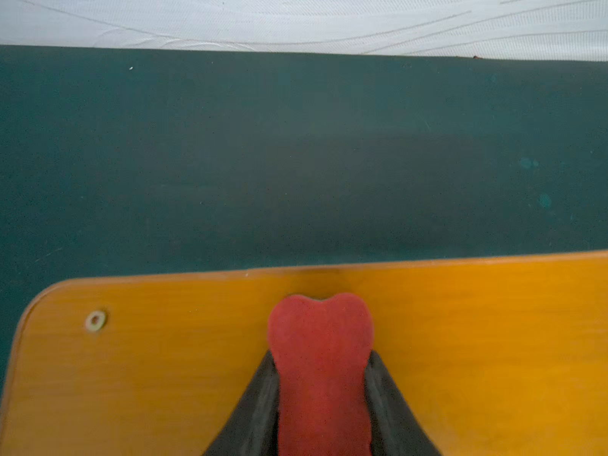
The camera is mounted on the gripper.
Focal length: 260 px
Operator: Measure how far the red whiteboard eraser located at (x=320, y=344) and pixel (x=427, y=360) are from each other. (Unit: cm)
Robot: 5.0
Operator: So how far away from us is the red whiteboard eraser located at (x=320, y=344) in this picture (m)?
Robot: 0.079
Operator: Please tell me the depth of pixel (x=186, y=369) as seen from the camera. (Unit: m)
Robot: 0.105
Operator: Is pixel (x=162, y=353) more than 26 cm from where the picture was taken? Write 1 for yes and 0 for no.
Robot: 0
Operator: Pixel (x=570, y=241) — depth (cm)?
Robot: 23.4
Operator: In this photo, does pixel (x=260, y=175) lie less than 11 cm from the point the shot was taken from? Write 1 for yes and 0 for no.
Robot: 0
